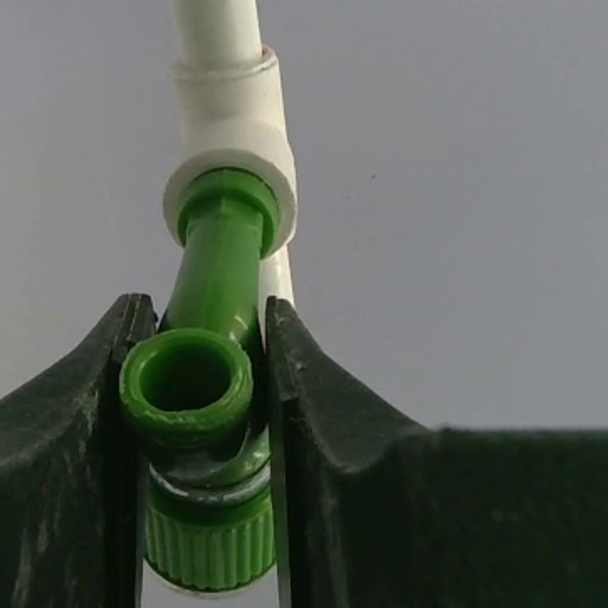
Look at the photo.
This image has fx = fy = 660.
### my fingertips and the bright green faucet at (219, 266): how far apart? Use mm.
12

